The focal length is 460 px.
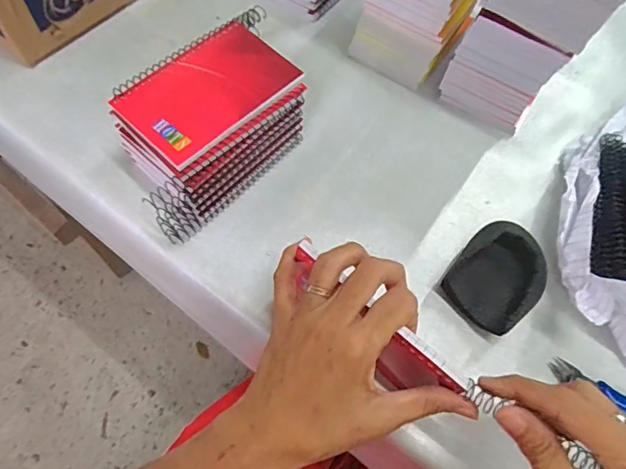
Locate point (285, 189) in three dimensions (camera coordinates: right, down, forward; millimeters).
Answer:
(-24, -40, 406)

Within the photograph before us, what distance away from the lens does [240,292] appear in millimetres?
362

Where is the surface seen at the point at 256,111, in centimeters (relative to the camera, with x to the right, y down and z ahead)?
(-4.3, -9.4, 35.1)

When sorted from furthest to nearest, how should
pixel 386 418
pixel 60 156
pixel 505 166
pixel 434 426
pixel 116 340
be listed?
pixel 116 340 → pixel 505 166 → pixel 60 156 → pixel 434 426 → pixel 386 418

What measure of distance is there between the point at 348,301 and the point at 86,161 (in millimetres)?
267

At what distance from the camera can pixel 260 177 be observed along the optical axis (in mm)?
406

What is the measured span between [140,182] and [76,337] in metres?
0.823

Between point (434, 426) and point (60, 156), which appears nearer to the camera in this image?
point (434, 426)

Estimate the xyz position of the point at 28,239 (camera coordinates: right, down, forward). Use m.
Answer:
(-0.699, 0.013, 1.096)

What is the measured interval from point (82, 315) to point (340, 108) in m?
0.895

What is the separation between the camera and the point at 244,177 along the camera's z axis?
0.391 m

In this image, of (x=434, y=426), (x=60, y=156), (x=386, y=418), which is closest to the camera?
(x=386, y=418)

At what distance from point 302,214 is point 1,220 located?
1.028 metres

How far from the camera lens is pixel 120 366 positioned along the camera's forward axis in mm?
1030

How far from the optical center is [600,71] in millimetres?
510

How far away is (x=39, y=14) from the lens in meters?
0.401

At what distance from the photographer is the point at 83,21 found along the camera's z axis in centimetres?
44.1

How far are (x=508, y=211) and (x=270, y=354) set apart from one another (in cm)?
26.2

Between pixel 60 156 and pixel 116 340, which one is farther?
pixel 116 340

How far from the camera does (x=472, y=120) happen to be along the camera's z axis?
46.6cm

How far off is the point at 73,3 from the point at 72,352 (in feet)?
2.784

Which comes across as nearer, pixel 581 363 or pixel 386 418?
pixel 386 418

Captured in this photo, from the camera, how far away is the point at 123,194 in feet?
1.275
